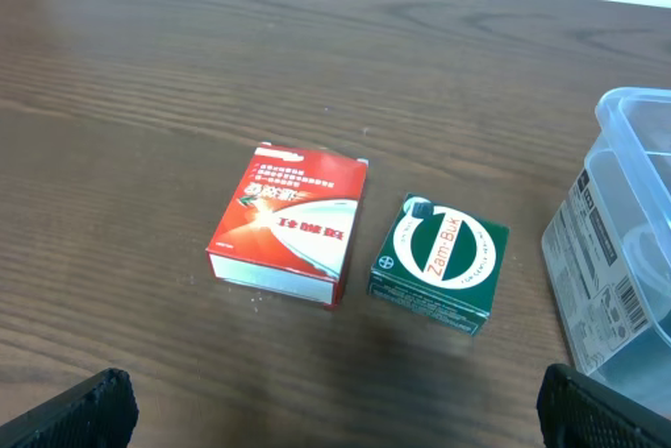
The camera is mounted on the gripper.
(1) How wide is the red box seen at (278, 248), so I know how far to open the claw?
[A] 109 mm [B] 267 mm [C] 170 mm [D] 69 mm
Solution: [D]
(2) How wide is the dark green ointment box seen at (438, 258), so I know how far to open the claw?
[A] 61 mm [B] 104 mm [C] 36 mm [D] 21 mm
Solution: [A]
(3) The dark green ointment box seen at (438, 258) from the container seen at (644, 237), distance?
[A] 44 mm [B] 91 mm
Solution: [B]
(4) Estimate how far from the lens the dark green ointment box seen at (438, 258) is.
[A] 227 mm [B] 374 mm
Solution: [A]
